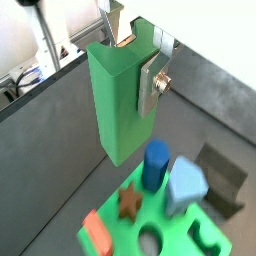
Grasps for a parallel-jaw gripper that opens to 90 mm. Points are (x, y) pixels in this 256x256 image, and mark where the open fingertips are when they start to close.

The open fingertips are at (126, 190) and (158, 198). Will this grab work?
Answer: No

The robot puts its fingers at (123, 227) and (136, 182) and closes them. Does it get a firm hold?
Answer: No

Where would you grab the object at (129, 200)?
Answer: [[114, 200], [145, 205]]

